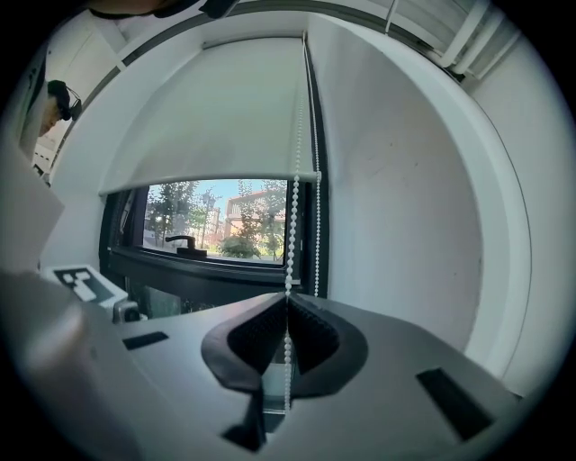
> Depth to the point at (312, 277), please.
Its depth is about 24.4 cm.
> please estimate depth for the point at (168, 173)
Estimated at 22.5 cm.
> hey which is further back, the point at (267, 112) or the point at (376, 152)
I'd go with the point at (267, 112).
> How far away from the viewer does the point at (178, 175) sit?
It's 22.3 cm away.
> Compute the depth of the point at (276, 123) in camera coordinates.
Its depth is about 25.5 cm.
